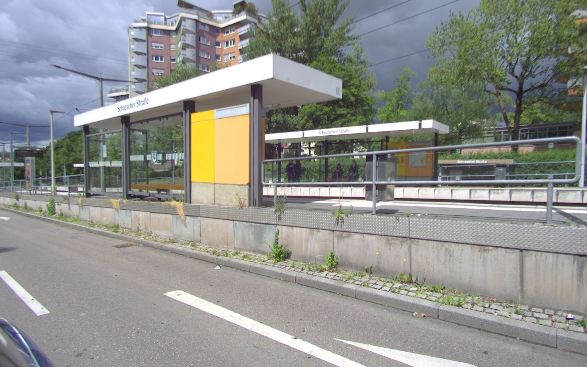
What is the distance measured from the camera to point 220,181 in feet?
22.6

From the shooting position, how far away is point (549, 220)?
3.53 metres

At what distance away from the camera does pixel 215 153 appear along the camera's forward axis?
699 cm

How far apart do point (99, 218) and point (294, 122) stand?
27.0 m

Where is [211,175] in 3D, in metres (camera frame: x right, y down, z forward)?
(-1.79, -0.18, 7.09)

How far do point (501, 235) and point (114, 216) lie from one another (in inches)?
419

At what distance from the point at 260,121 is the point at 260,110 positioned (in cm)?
20

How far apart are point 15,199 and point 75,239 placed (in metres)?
17.2

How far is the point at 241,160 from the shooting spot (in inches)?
254

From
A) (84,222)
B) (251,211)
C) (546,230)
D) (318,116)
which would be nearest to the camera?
(546,230)

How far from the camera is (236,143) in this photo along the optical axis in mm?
6553

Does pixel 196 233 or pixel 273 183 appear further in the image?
pixel 196 233

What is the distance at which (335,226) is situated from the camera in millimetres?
4986

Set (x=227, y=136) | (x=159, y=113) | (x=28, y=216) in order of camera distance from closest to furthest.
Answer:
(x=227, y=136), (x=159, y=113), (x=28, y=216)

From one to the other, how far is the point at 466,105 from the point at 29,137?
2197 inches

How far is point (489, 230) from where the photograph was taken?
3.72 m

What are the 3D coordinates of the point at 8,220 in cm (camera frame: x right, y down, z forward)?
(-1305, 165, 1459)

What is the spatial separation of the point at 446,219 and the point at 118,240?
324 inches

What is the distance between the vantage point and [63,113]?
618 inches

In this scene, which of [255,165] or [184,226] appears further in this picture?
[184,226]

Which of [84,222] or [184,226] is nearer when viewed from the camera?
[184,226]

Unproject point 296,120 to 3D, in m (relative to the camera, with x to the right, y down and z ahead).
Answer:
(0.31, -6.82, 36.34)

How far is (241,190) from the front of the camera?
21.2 ft
